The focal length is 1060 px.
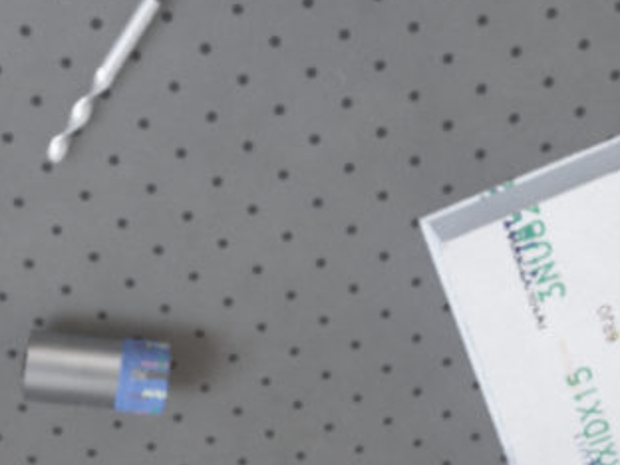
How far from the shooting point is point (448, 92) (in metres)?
0.370

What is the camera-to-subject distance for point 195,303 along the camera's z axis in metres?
0.383

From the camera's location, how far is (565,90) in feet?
1.234

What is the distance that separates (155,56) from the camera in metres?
0.350

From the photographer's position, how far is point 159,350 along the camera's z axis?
370 millimetres

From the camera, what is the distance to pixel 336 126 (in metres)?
0.368

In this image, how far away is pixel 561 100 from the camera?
1.238 ft

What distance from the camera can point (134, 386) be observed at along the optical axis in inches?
14.29

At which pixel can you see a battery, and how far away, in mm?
[96,372], 360 mm
